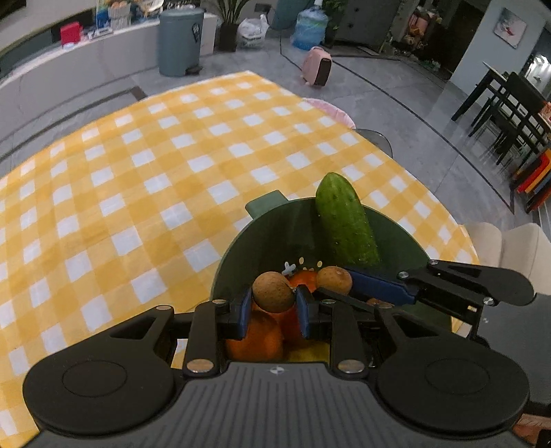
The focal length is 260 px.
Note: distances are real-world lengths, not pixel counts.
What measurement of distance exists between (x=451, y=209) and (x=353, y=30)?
2231 millimetres

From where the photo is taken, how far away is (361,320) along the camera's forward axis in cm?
9.2

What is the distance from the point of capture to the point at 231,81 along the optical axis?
0.456 m

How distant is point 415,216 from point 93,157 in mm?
483

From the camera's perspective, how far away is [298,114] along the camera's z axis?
423 mm

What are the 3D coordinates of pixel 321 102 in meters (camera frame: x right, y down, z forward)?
(0.157, -0.457, 0.823)

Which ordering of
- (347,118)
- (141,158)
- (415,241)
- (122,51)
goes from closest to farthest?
(415,241) < (141,158) < (347,118) < (122,51)

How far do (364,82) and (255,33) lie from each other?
92.9 centimetres

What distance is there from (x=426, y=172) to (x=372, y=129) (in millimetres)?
385

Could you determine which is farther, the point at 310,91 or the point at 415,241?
the point at 310,91

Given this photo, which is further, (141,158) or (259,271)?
(141,158)

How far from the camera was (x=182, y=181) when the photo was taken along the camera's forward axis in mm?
293

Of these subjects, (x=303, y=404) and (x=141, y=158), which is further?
(x=141, y=158)

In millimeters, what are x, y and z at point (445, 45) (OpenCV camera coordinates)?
(3406, -3751, 3308)

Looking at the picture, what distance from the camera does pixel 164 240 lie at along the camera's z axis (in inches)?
9.79

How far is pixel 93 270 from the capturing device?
21.1cm

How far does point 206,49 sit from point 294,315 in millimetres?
1836

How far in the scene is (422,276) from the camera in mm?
149

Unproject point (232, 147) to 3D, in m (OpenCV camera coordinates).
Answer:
(-0.062, -0.117, 0.344)

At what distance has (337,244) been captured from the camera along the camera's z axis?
19.5cm

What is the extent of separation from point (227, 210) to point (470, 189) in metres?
1.612

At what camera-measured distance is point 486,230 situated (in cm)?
44.8

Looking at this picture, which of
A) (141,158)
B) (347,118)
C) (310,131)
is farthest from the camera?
(347,118)
